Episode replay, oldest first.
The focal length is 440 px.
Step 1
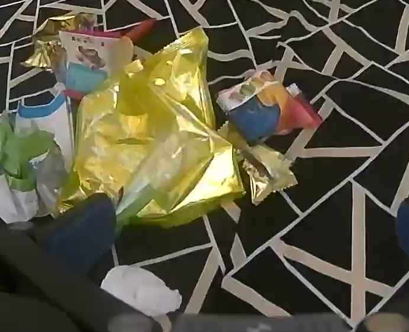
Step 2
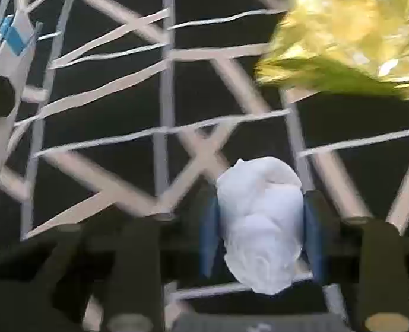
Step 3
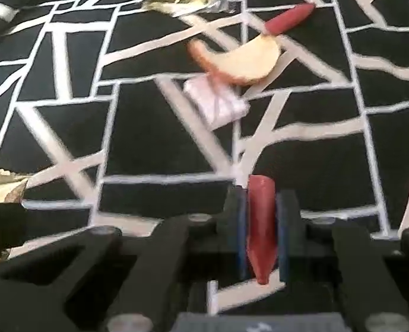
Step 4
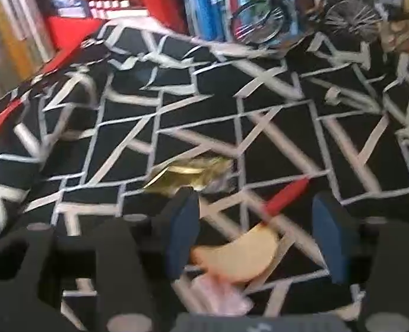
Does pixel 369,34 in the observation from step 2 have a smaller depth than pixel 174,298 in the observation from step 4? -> Yes.
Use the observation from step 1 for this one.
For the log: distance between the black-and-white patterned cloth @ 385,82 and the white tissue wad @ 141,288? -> About 0.277 m.
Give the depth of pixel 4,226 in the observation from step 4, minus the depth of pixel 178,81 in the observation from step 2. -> 0.128 m.
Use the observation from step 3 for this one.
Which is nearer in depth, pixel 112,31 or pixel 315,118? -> Pixel 315,118.
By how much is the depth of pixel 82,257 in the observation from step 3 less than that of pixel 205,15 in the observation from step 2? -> 0.208 m.
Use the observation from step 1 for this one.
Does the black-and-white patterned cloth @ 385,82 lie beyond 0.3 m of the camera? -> Yes.
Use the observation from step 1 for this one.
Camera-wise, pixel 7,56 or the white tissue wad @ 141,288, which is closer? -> The white tissue wad @ 141,288.
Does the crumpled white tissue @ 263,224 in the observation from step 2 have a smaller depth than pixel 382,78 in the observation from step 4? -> Yes.
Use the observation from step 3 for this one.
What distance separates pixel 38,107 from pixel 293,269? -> About 0.266 m.
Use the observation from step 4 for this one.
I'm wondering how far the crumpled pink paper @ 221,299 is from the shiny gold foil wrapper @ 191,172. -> About 0.109 m.
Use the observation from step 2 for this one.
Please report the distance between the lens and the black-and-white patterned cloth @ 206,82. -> About 0.259 m.
